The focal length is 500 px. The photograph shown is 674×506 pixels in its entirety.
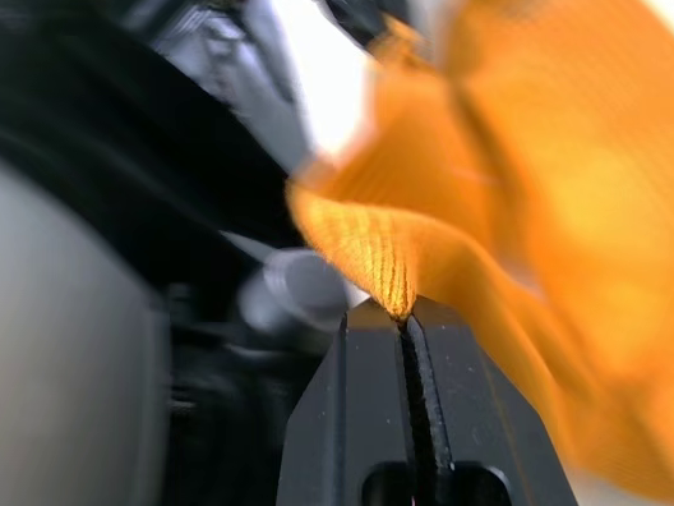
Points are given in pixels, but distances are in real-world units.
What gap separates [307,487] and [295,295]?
0.362m

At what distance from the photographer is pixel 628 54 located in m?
0.148

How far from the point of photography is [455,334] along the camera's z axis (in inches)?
2.87

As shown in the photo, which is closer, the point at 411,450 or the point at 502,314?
the point at 411,450

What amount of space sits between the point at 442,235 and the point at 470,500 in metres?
0.053

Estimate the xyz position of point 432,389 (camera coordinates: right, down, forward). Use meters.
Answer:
(0.013, 0.018, 0.065)

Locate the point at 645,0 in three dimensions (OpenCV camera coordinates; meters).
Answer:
(0.098, -0.080, 0.154)

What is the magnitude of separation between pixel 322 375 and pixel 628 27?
0.494 feet

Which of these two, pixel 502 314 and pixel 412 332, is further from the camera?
pixel 502 314

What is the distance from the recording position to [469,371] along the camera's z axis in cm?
6.6

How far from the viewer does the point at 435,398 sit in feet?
0.209

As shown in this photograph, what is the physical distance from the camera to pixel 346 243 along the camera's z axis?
88 mm

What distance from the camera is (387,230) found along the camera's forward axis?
88mm

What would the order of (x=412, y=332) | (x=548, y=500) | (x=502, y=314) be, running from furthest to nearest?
(x=502, y=314)
(x=412, y=332)
(x=548, y=500)

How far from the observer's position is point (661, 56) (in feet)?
0.471

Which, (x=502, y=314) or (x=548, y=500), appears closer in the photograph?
(x=548, y=500)

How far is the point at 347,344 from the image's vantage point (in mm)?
70

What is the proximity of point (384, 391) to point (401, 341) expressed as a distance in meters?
0.013

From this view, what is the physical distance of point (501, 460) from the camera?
0.056 meters

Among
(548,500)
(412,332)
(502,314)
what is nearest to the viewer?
(548,500)

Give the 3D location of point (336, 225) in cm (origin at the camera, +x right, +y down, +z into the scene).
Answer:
(0.0, -0.5, 9.0)
